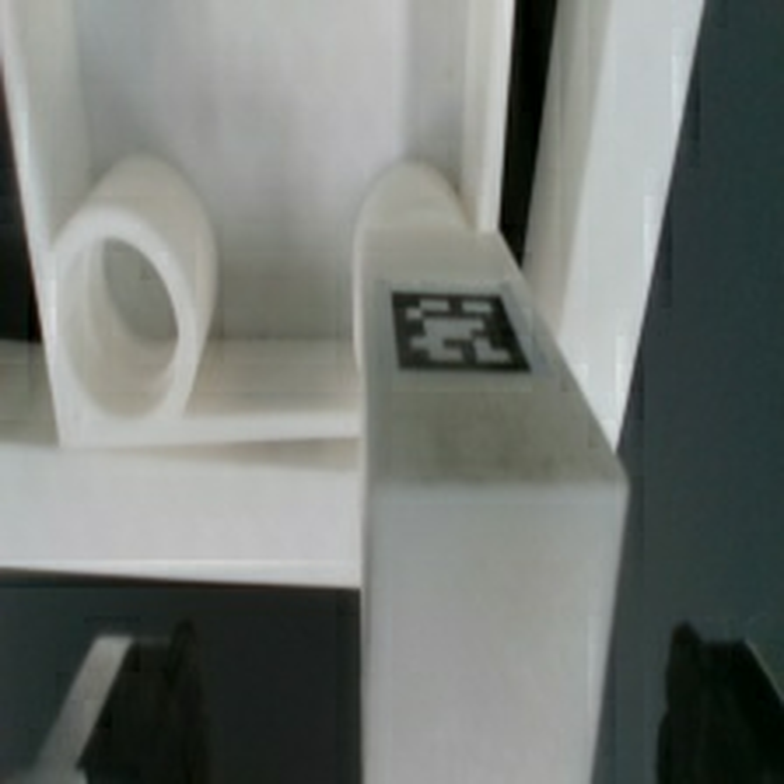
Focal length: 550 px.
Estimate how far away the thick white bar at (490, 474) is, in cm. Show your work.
Actual size ~ 3.0 cm
Endpoints: (364, 476), (619, 472)
Apparent size = sqrt((619 - 364)**2 + (476 - 472)**2) = 255 px
Depth = focal length * actual size / apparent size = 550 * 3.0 / 255 = 6.5 cm
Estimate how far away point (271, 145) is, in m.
0.14
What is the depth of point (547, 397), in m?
0.08
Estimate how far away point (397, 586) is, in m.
0.07
